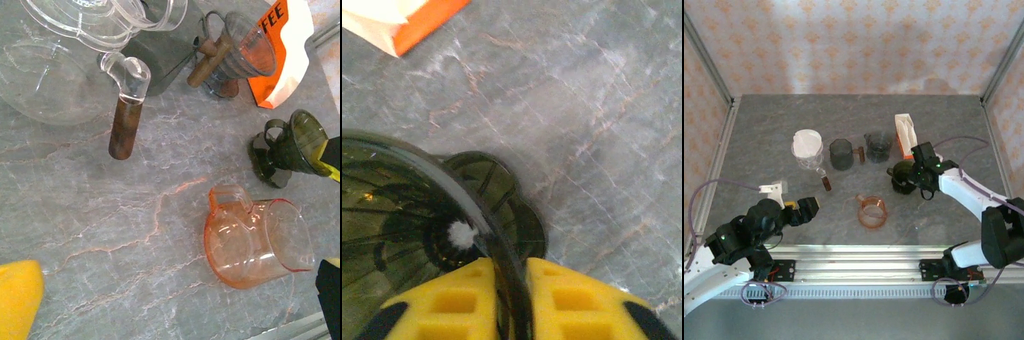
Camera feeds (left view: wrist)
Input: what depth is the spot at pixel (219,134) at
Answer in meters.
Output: That's 0.411 m.
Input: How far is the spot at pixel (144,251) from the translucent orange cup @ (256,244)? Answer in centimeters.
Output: Roughly 11.0 cm in a straight line.
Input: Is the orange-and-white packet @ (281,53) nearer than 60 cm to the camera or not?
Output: yep
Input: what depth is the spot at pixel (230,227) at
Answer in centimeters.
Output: 29.5 cm, roughly.
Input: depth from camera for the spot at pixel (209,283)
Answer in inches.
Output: 12.3 in, roughly.
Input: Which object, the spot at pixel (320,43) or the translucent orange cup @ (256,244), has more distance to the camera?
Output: Looks like the spot at pixel (320,43).
